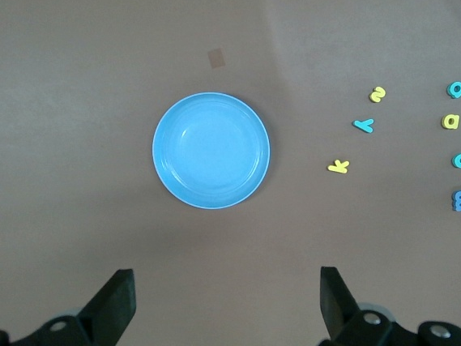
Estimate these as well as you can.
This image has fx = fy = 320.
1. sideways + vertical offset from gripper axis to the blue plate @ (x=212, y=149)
left 5.3 centimetres, then up 3.8 centimetres
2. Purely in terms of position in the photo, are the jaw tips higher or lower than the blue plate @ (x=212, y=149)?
lower
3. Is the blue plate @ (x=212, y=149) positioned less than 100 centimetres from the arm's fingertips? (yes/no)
yes
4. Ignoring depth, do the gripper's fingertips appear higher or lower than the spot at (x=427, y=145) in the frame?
lower
